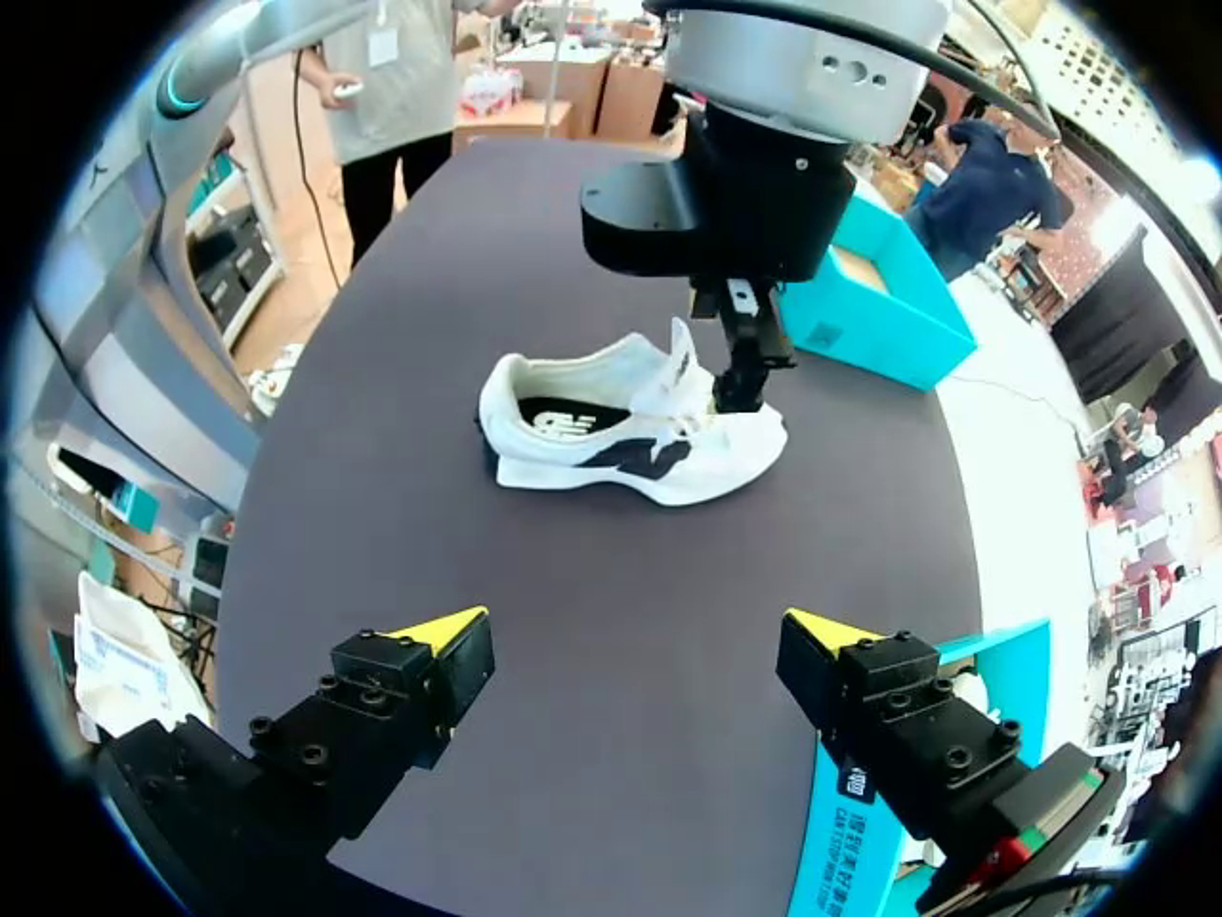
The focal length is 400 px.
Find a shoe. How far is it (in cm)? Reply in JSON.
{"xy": [631, 430], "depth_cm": 30.6}
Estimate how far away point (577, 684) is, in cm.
30.3
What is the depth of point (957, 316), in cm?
47.2
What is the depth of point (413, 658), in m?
0.07
